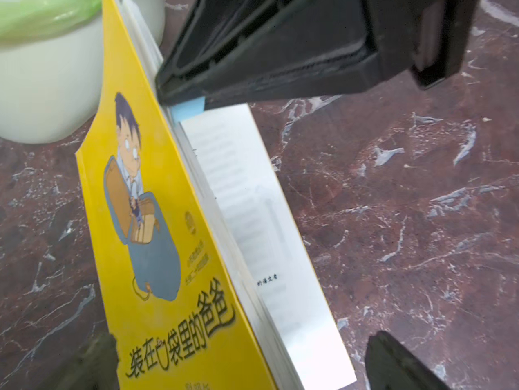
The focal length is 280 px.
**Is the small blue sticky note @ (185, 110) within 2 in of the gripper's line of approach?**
no

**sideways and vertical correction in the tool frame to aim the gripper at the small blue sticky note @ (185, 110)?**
left: 0.9 in; up: 2.5 in

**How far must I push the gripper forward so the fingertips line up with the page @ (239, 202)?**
4.8 in

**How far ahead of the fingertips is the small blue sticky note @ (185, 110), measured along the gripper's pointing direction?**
2.0 in

